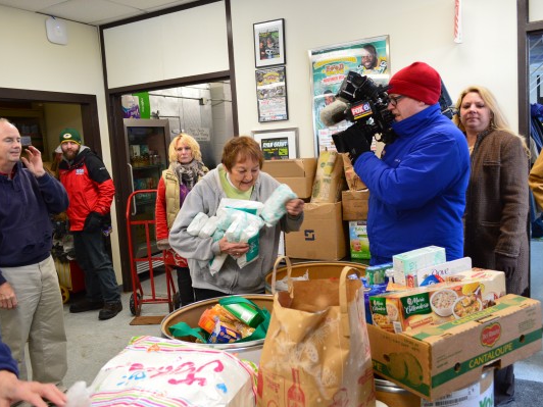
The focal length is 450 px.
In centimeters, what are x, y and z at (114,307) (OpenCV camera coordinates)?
(-148, 98, 427)

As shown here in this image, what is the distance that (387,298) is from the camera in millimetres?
1022

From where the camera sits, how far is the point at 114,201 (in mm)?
4849

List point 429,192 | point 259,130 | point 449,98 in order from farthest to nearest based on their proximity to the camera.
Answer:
point 259,130 → point 449,98 → point 429,192

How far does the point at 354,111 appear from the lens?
64.8 inches

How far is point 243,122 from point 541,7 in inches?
90.5

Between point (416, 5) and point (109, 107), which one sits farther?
point (109, 107)

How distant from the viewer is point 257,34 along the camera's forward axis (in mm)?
3684

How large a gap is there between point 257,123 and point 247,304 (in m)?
2.68

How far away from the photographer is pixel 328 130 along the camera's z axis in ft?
11.3

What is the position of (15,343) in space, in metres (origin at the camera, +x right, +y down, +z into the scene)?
(-1.46, 0.80, 2.60)

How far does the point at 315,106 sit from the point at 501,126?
154cm

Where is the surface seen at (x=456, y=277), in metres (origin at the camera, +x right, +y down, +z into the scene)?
(0.47, 0.19, 1.12)

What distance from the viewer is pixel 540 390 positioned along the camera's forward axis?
8.07 ft

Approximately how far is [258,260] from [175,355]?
872 millimetres

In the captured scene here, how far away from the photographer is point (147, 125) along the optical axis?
531 centimetres

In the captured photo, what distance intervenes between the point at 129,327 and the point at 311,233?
1.94m

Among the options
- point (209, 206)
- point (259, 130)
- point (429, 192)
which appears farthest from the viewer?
point (259, 130)

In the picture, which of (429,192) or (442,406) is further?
(429,192)

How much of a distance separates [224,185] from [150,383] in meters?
1.13

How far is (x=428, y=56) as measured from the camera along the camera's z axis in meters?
3.06

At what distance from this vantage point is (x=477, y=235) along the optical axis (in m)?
2.28
